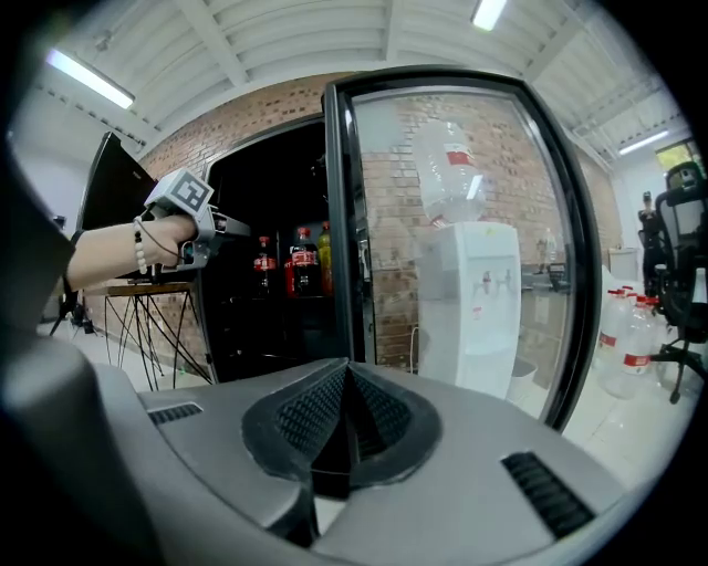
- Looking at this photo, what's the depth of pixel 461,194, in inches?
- About 20 inches
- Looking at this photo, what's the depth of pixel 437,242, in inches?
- About 22 inches
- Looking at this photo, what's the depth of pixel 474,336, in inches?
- About 18 inches
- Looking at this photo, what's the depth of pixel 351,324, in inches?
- About 8 inches
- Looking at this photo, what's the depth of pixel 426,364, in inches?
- About 27 inches
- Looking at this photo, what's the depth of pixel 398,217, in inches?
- About 36 inches
